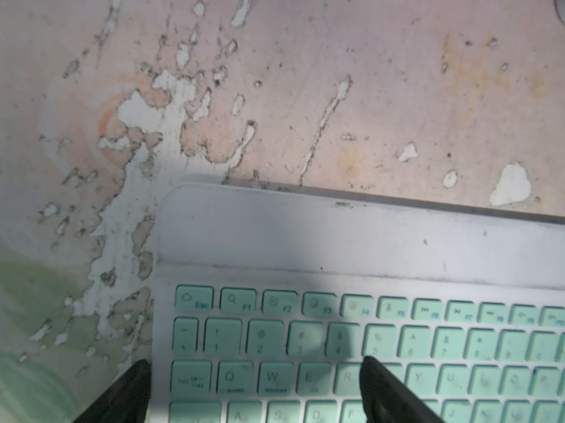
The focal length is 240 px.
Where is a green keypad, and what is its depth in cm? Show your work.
Pixel: (318, 307)
Opposite edges: (302, 303), (336, 306)
Apparent size = √((336 − 302)² + (306 − 303)²) = 34 px
Actual size ≈ 1.4 cm
Distance from the camera = focal length × actual size ÷ apparent size = 240 × 1.4 ÷ 34 = 9.9 cm
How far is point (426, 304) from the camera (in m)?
0.100
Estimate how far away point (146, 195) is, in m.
0.087
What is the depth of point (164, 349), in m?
0.091
